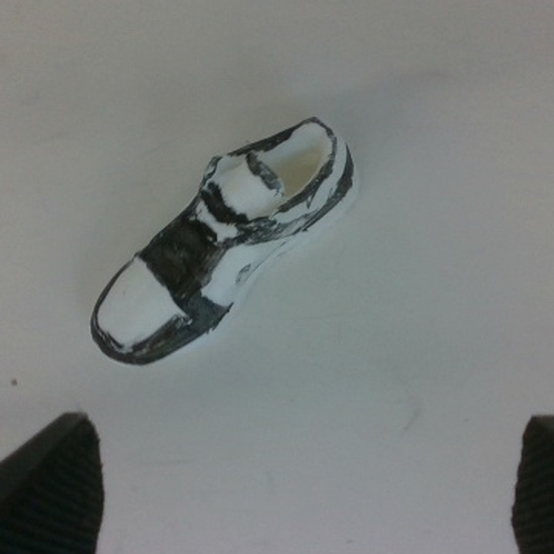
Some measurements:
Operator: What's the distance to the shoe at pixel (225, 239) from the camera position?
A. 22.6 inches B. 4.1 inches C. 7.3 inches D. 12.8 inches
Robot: D. 12.8 inches
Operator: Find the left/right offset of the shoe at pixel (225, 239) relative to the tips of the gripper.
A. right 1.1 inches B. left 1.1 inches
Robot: B. left 1.1 inches
